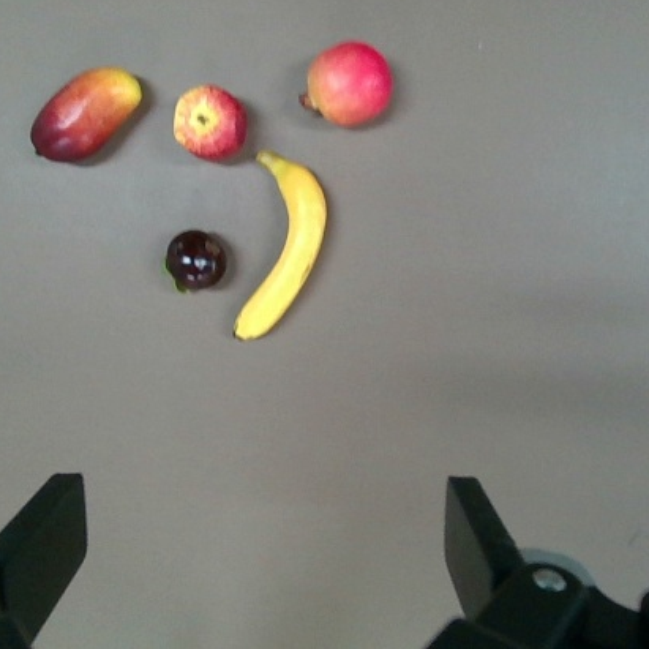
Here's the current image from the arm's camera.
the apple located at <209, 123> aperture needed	6.7cm
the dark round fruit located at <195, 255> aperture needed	5.5cm
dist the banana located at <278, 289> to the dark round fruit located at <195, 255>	8.8cm
